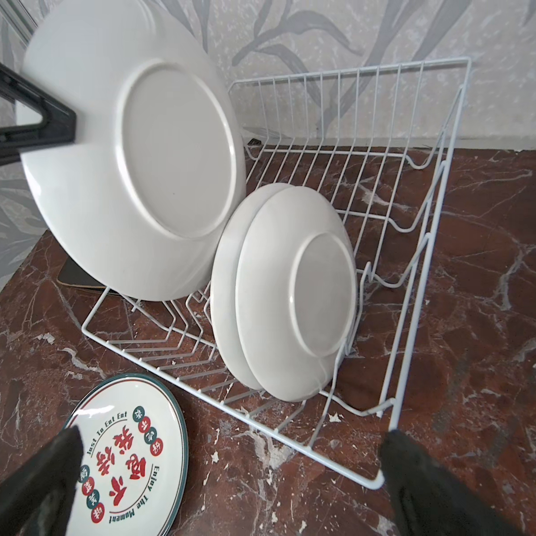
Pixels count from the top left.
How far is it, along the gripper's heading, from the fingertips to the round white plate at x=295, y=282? Approximately 16.3 centimetres.
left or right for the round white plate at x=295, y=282 Should be right.
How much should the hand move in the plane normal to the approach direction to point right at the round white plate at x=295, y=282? It's 6.2 centimetres to the right and 3.7 centimetres down.
